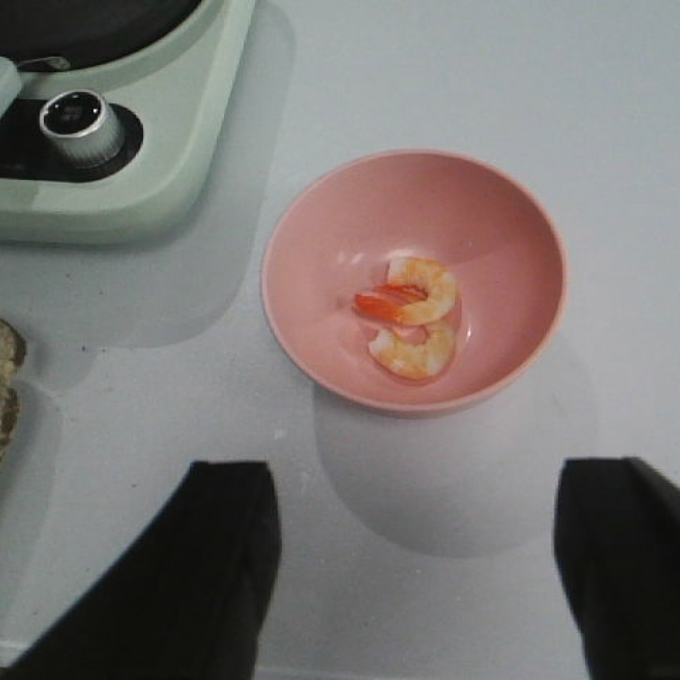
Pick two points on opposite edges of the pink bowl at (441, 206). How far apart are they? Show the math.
True span ~ 13.2 cm
Opposite edges: (284, 215), (544, 345)
Apparent span = sqrt((544 - 284)**2 + (345 - 215)**2) = 291 px
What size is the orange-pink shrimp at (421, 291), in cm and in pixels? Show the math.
True span ~ 4.2 cm
Opposite edges: (375, 288), (457, 295)
Apparent span = sqrt((457 - 375)**2 + (295 - 288)**2) = 82 px
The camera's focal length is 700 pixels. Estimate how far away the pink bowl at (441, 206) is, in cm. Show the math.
Distance from the camera = focal length * true span / apparent span = 700 * 13.2 / 291 = 31.8 cm
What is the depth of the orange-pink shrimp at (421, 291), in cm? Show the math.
Distance from the camera = focal length * true span / apparent span = 700 * 4.2 / 82 = 35.9 cm
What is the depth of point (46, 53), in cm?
35.7
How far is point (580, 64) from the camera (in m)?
0.443
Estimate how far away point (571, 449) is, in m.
0.325
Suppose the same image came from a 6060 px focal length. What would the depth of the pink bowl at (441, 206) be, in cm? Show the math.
Distance from the camera = focal length * true span / apparent span = 6060 * 13.2 / 291 = 274.9 cm
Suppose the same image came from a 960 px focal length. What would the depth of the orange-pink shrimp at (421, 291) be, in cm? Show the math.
Distance from the camera = focal length * true span / apparent span = 960 * 4.2 / 82 = 49.2 cm
